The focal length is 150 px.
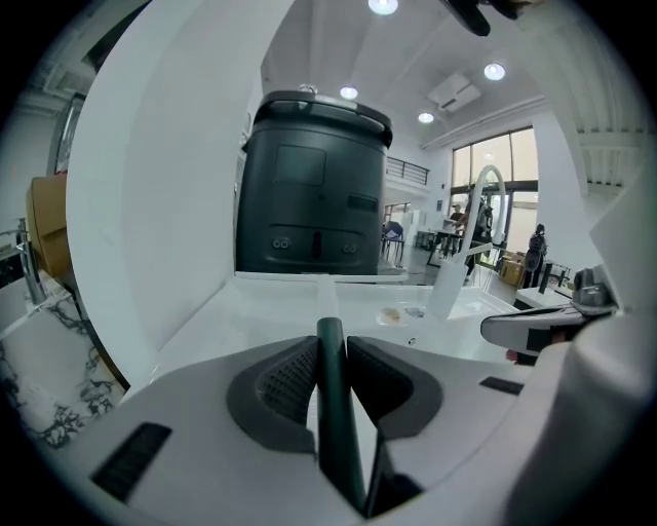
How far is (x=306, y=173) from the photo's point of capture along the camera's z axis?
43.4cm

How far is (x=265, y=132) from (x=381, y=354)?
1.985 ft

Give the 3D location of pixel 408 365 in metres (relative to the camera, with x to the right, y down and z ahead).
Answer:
(0.038, 0.051, 0.063)

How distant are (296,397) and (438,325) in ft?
0.99

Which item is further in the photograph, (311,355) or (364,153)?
(364,153)

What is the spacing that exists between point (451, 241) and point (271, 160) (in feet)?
13.15

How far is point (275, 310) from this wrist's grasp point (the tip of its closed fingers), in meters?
0.17

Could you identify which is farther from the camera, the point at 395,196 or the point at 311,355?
the point at 395,196

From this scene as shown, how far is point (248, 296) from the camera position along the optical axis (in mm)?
257

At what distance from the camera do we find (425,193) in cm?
524.9

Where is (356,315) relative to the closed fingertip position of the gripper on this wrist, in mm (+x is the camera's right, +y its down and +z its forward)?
(38, 43, 149)

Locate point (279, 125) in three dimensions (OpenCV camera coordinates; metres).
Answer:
(-0.159, -0.422, 0.382)

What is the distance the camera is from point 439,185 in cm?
484.5

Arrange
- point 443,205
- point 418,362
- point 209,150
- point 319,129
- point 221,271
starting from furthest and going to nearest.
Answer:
point 443,205
point 319,129
point 221,271
point 209,150
point 418,362

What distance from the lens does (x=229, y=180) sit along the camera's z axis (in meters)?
0.25

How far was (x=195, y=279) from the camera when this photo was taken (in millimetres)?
187

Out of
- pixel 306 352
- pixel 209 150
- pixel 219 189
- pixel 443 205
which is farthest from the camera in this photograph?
pixel 443 205

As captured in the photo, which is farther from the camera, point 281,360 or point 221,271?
point 221,271

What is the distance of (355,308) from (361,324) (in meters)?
0.04

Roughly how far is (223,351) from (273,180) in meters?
0.45

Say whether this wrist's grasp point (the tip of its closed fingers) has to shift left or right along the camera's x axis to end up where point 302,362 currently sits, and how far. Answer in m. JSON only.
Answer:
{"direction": "left", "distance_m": 0.025}

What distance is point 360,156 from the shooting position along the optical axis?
18.07 inches

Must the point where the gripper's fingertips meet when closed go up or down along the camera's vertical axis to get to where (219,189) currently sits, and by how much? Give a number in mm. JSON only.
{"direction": "up", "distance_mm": 178}

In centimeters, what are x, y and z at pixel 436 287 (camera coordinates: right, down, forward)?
(22.0, 5.5, 28.3)

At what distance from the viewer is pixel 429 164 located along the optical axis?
4932 mm

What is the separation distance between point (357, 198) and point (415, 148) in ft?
21.82

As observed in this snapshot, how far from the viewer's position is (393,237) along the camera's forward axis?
3252 mm
